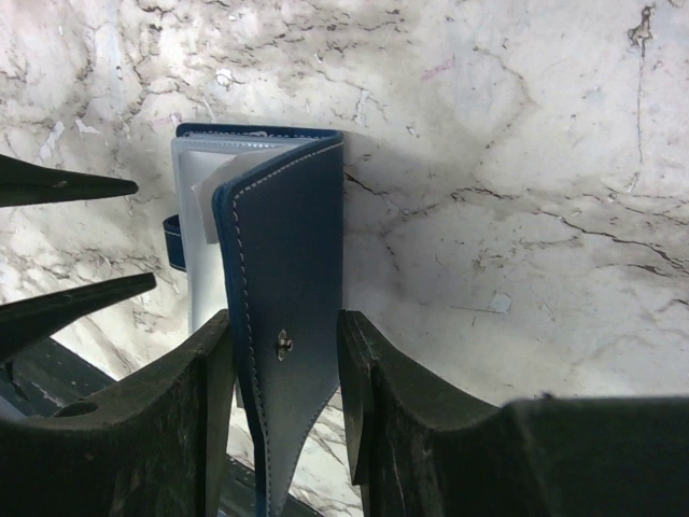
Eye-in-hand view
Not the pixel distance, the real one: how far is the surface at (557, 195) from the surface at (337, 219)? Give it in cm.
I get 6.8 centimeters.
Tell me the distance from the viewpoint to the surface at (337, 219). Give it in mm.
Roughly 163 millimeters from the viewpoint.
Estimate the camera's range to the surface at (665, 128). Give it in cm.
Depth: 12.2 centimeters.
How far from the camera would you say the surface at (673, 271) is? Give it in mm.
Somewhere near 133 millimeters.
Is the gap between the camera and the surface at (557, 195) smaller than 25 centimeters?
Yes
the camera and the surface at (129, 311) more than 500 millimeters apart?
No
